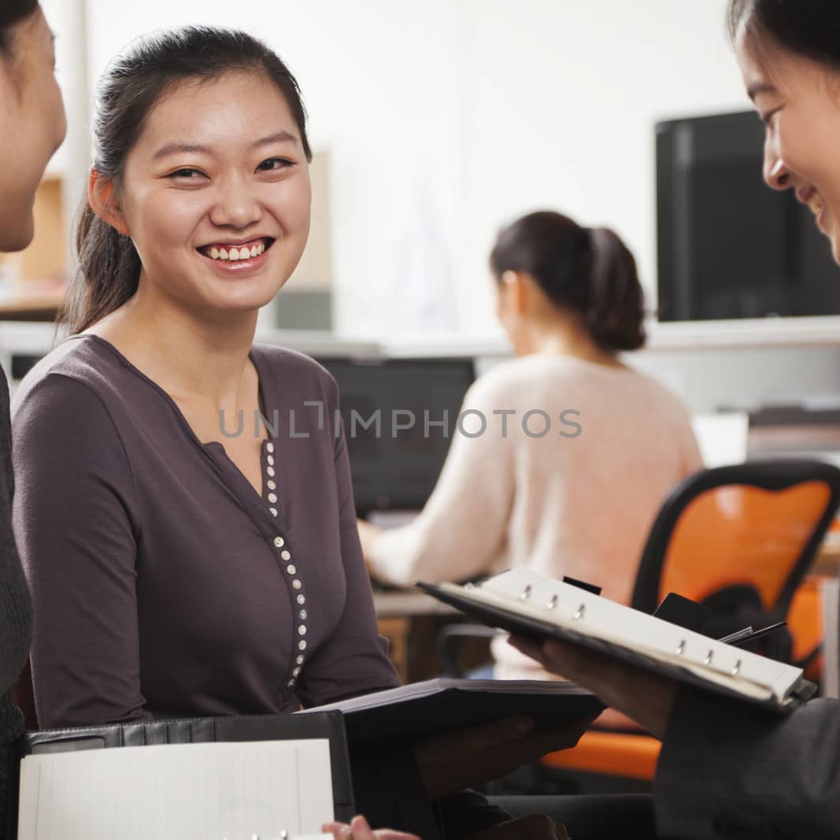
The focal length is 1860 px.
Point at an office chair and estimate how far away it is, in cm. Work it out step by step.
Location: (723, 571)
Endpoints: (584, 770), (798, 460)
Span in pixels = √((798 − 584)² + (770 − 460)²) = 377 px
True span ≈ 47.7 cm
Distance from the camera = focal length × true span / span in pixels = 1860 × 47.7 / 377 = 235.3 cm
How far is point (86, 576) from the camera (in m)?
1.649
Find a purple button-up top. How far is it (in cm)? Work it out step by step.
Location: (187, 547)
Endpoints: (21, 392), (338, 698)
Span in pixels = √((338 − 21)² + (698 − 392)²) = 441 px
True span ≈ 40.5 cm
Distance from the camera = focal length × true span / span in pixels = 1860 × 40.5 / 441 = 170.8 cm
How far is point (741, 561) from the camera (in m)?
2.375
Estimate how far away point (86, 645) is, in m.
1.643
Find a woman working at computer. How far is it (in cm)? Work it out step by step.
Location: (552, 431)
Endpoints: (498, 673), (608, 231)
Span in pixels = √((608 − 498)² + (673 − 231)²) = 455 px
True span ≈ 59.7 cm
Distance from the camera = focal length × true span / span in pixels = 1860 × 59.7 / 455 = 244.0 cm
